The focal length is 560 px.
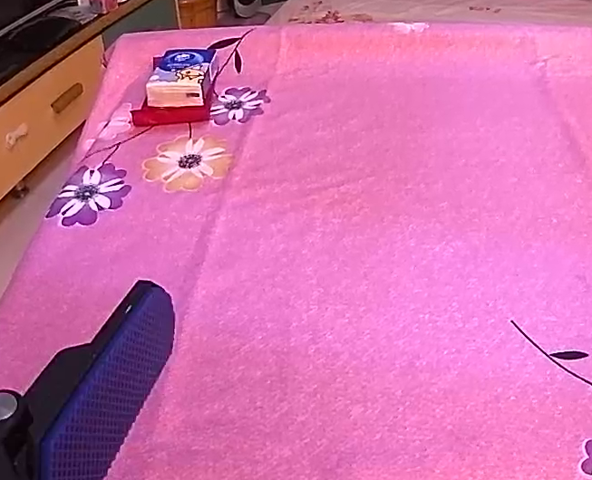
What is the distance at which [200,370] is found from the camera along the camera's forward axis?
11.67 inches

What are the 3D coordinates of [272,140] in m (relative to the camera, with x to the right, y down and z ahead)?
(-0.020, -0.081, 0.453)

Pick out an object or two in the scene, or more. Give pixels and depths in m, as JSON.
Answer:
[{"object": "long table", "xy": [399, 192], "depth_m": 0.392}, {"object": "tissue box", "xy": [183, 76], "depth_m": 0.489}]

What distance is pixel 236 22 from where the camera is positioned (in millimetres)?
2553

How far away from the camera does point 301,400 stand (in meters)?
0.278

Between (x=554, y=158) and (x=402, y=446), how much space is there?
27.0cm

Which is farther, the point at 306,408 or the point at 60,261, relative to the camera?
the point at 60,261

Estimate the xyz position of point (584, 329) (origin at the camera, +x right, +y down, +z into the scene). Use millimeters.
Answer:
(159, 56, 284)

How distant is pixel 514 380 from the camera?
0.269m

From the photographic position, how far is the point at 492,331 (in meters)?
0.294

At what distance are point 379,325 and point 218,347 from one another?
3.53 inches

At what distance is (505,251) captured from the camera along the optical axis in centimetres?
33.8

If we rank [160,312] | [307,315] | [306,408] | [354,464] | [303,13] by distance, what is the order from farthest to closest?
[303,13], [307,315], [306,408], [354,464], [160,312]

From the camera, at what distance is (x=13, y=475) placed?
6.3cm

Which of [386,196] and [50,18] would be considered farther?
[50,18]

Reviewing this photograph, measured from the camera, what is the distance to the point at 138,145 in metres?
0.465

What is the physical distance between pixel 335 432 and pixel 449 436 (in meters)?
0.054

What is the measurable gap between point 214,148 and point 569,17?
82.61 inches
